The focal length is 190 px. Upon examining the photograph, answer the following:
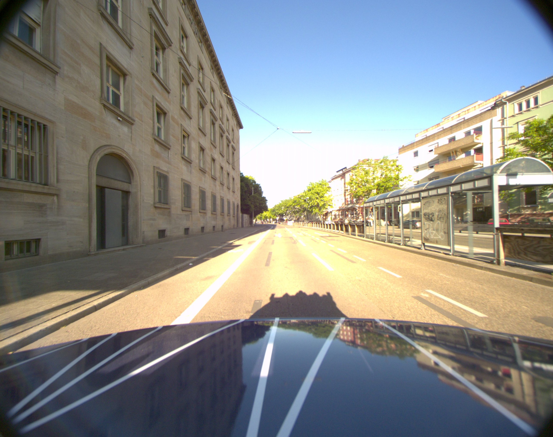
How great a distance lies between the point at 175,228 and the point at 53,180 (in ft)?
25.5

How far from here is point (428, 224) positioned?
779 centimetres

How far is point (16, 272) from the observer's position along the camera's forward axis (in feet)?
18.0

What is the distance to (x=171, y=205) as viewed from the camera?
13429 mm

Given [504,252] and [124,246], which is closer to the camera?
[504,252]

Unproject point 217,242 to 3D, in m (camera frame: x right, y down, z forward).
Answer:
(-4.33, 1.60, 14.02)

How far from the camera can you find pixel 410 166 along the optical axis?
3674cm

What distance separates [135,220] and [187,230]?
19.3ft

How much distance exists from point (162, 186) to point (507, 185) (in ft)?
51.9

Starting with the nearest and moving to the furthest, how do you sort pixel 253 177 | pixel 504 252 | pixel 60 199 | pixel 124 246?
pixel 504 252 < pixel 60 199 < pixel 124 246 < pixel 253 177

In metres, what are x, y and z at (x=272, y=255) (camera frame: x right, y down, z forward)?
(-0.23, 1.68, 9.50)

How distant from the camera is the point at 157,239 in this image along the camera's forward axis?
39.3 feet

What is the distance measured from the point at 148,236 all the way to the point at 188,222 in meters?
5.02

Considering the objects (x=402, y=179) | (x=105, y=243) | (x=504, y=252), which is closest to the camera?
(x=504, y=252)

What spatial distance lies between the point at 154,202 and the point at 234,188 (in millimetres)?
21876

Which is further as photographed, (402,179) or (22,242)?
(402,179)

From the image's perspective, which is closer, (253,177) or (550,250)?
(550,250)

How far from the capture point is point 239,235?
20.8 meters

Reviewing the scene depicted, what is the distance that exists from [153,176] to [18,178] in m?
6.20

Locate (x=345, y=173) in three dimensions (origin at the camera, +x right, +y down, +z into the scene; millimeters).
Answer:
(20339, -14143, 58215)

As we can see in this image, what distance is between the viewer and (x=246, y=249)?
1132 cm

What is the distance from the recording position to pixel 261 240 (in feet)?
53.3

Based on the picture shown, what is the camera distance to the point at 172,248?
10981 mm
